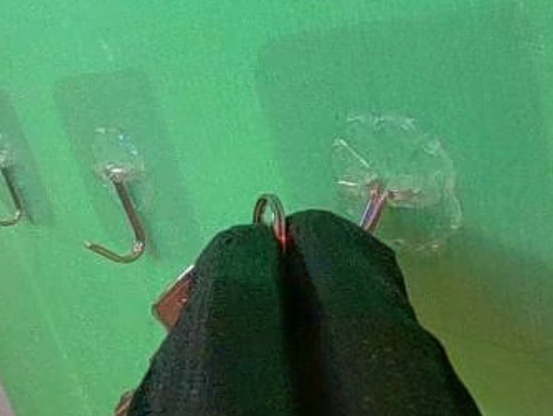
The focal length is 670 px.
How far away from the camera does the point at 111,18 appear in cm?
15.0

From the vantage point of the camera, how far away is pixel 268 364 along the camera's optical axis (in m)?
0.067

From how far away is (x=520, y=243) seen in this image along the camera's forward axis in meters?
0.099

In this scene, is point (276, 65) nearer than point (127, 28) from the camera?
Yes

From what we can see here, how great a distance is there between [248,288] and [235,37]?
60 millimetres

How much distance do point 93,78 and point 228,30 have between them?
0.059 meters

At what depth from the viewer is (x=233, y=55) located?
125mm

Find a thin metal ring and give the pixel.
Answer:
(269,210)

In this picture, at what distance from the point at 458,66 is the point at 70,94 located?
0.120 meters

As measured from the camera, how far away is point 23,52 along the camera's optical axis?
19.2 cm

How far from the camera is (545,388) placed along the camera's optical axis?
0.355ft

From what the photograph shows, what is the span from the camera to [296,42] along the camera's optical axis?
11.2 centimetres

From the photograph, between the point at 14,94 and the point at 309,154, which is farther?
the point at 14,94

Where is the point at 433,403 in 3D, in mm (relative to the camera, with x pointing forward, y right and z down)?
(67, 15, 19)

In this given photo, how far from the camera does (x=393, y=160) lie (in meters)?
0.109

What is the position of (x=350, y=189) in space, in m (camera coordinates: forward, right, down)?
(0.118, 0.013, -0.003)

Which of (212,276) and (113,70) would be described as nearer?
(212,276)

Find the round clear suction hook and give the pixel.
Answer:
[398, 179]

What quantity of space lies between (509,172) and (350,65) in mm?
29
